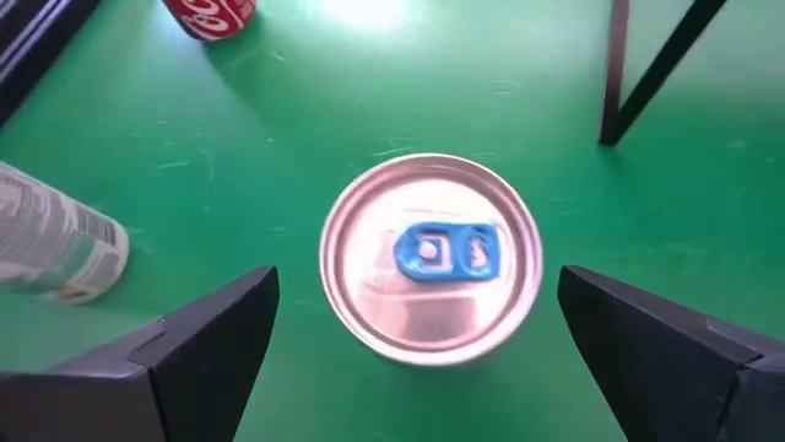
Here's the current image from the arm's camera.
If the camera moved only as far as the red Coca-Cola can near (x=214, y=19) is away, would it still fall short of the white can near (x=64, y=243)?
no

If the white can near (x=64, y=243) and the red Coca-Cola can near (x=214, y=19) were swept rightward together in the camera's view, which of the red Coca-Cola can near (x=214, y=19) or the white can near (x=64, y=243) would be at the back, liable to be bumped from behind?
the white can

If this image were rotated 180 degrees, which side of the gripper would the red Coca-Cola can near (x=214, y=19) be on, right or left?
right

